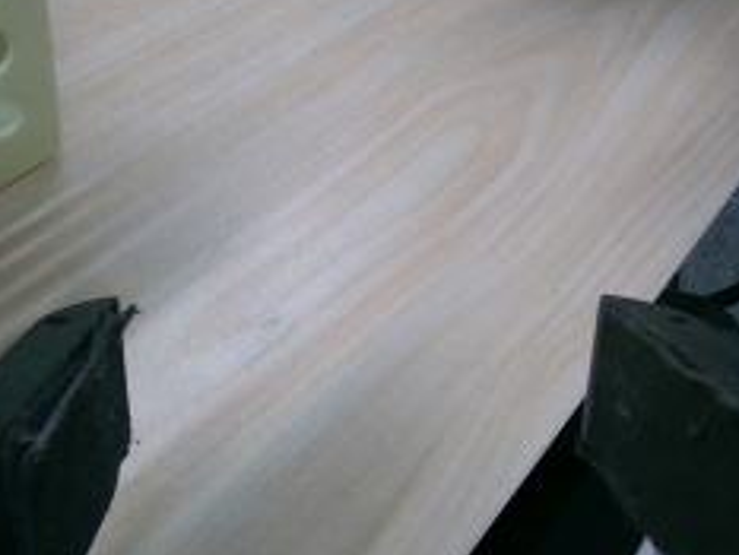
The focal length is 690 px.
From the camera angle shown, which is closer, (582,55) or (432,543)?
(432,543)

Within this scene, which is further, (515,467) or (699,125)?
(699,125)

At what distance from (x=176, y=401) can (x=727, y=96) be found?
195 mm

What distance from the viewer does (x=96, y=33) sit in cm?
17.3

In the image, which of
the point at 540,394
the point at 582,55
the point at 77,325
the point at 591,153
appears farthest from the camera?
the point at 582,55

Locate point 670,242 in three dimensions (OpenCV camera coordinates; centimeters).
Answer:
(7.8, -0.9, 18.7)

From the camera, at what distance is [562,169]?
191 mm

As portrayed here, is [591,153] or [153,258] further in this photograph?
[591,153]

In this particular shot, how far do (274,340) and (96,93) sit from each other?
7.7 cm

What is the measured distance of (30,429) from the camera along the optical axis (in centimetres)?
6.1

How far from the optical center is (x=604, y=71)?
8.58 inches

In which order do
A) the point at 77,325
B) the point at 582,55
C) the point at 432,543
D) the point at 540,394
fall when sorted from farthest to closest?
the point at 582,55 → the point at 540,394 → the point at 432,543 → the point at 77,325

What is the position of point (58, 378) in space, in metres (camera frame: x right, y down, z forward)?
(-0.033, 0.011, 0.069)

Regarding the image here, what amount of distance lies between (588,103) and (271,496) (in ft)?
0.49

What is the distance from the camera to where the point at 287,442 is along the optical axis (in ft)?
0.43

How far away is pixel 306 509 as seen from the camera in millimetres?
125

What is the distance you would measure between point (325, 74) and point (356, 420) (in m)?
0.10

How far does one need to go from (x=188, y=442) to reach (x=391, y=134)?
96mm

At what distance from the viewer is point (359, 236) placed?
0.16 metres

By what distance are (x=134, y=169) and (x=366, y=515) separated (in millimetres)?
91

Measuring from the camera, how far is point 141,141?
159mm

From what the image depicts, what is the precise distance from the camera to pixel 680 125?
213 millimetres

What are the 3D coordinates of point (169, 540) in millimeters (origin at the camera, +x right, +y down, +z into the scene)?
(-35, 46, 115)
